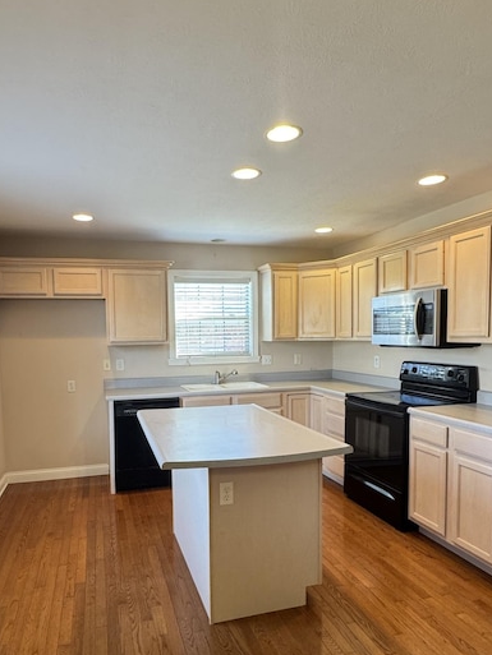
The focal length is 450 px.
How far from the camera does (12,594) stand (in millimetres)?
2390

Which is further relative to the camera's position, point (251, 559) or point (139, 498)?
point (139, 498)

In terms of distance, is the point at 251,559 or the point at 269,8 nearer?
the point at 269,8

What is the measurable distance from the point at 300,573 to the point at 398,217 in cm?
322

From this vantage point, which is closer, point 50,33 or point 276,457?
point 50,33

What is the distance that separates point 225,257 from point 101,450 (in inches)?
102

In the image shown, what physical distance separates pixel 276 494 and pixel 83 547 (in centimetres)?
163

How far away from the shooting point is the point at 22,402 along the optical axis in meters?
4.39

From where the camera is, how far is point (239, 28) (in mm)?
1610

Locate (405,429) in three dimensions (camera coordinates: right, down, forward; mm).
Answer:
(1178, 786, 3393)

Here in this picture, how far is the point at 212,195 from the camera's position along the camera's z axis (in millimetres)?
3410

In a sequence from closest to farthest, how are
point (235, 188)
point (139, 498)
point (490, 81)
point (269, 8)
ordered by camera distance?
point (269, 8) < point (490, 81) < point (235, 188) < point (139, 498)

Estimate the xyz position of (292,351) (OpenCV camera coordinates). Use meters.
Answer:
(0.53, 0.33, 5.48)

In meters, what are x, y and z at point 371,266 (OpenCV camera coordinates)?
(1.16, -0.55, 4.42)

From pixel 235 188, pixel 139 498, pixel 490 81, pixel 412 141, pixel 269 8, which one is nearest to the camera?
pixel 269 8

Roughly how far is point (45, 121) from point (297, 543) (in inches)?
98.7

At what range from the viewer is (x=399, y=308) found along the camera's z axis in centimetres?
390

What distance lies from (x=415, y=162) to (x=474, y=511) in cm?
218

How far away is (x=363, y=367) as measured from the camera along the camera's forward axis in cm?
503

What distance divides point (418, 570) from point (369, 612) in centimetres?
64

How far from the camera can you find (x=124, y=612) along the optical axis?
2256 millimetres

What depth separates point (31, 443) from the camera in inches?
173

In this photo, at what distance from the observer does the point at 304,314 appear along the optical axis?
514 centimetres
